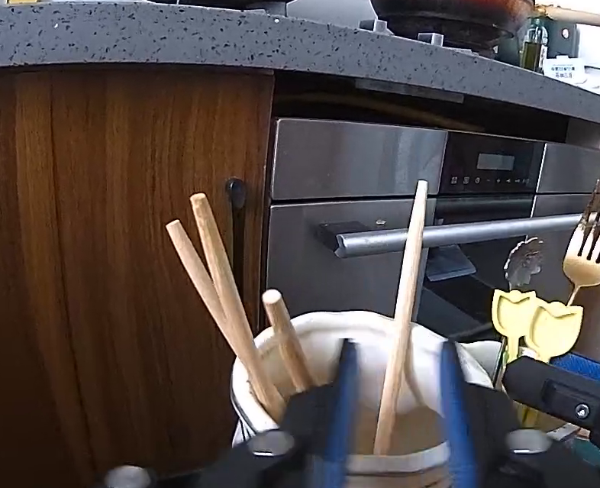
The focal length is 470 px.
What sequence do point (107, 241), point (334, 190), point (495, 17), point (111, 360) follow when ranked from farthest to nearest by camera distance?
1. point (495, 17)
2. point (334, 190)
3. point (111, 360)
4. point (107, 241)

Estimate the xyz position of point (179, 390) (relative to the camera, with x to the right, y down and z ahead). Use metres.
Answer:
(-0.124, 0.142, 0.439)

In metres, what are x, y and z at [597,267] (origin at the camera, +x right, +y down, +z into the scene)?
(0.162, 0.014, 0.221)

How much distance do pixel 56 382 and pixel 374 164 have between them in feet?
1.22

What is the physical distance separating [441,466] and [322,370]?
62mm

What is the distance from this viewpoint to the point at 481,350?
9.01 inches

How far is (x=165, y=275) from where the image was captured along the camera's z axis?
397 millimetres

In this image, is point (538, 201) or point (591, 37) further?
point (591, 37)

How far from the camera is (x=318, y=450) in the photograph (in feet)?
0.28

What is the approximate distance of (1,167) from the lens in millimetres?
304

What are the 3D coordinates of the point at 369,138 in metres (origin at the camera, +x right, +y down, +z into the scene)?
(0.065, -0.102, 0.444)

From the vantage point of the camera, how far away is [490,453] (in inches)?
3.05

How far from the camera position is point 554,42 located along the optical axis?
97.5cm

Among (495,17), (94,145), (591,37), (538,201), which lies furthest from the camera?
(591,37)

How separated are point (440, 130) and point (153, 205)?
0.30 meters

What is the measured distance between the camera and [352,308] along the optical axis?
1.682ft

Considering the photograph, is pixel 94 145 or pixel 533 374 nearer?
pixel 533 374

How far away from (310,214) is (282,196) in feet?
0.12

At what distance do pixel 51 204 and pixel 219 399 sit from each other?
0.836 feet

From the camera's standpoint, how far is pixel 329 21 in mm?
965

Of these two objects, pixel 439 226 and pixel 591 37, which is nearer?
pixel 439 226

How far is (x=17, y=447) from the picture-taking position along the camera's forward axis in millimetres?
373

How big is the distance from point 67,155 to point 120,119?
0.162 ft
